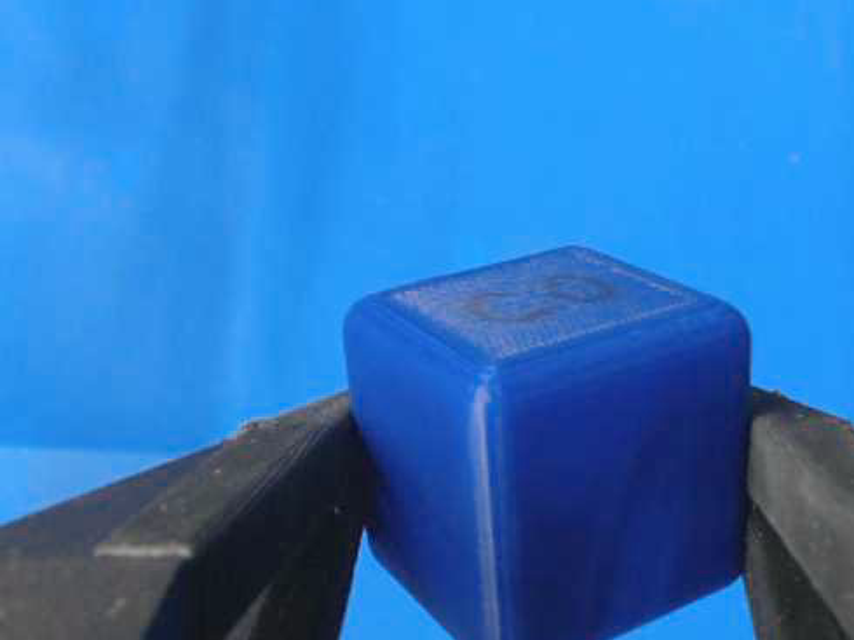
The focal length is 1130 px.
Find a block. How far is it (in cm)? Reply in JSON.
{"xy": [549, 454], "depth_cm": 11.6}
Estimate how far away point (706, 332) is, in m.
0.125
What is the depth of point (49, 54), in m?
0.443
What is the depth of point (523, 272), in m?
0.142
